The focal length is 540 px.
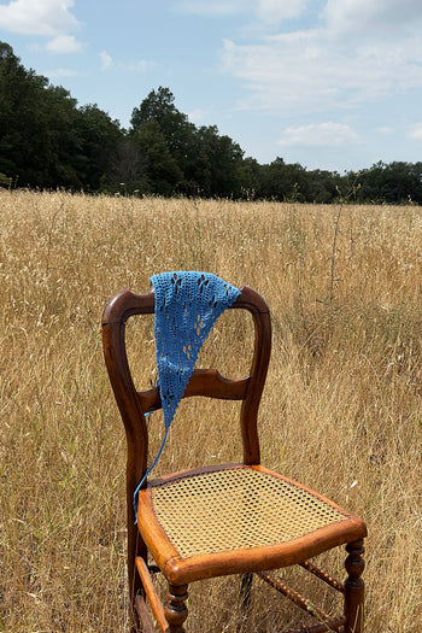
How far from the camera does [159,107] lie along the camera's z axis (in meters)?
57.2

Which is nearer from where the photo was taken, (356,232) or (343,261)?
(343,261)

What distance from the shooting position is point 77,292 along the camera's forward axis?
3326mm

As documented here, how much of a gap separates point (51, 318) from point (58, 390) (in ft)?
2.34

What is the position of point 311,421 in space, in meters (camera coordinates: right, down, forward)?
(0.43, 0.45, 2.33)

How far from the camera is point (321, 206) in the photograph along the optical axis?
9.23 metres

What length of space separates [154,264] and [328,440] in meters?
2.13

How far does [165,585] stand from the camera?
164 cm

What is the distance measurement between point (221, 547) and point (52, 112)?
4154cm

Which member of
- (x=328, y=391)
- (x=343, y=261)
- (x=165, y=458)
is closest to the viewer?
(x=165, y=458)

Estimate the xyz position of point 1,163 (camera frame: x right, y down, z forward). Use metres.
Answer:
(-12.32, -9.02, 31.92)

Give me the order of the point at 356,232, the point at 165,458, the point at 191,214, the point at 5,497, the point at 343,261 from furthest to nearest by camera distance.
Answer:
the point at 191,214 → the point at 356,232 → the point at 343,261 → the point at 165,458 → the point at 5,497

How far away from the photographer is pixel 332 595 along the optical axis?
66.9 inches

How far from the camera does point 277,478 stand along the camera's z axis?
1.55 meters

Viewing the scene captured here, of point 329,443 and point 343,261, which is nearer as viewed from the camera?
point 329,443

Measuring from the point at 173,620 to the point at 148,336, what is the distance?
2123mm

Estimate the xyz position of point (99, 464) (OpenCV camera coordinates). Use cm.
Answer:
(-40, 53, 194)

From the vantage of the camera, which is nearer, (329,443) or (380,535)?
(380,535)

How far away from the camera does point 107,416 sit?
85.6 inches

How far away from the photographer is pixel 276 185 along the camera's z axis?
127 ft

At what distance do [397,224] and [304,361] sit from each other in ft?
12.3

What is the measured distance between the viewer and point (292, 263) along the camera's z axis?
4.32 metres

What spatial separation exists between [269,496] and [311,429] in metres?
0.91
